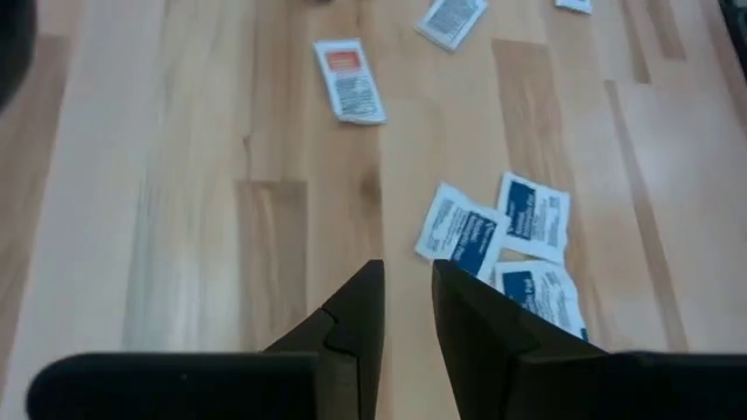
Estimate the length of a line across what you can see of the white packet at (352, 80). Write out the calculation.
Real span ≈ 2.9 cm
Edge pixels: (328, 88), (371, 75)
Apparent span = sqrt((371 - 328)^2 + (88 - 75)^2) = 45 px
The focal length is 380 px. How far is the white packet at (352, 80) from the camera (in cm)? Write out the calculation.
Depth = focal length * real span / apparent span = 380 * 2.9 / 45 = 24.5 cm
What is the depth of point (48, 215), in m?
0.186
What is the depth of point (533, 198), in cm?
24.3
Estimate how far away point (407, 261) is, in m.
0.217
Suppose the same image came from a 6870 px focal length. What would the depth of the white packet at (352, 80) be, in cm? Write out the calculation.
Depth = focal length * real span / apparent span = 6870 * 2.9 / 45 = 442.7 cm
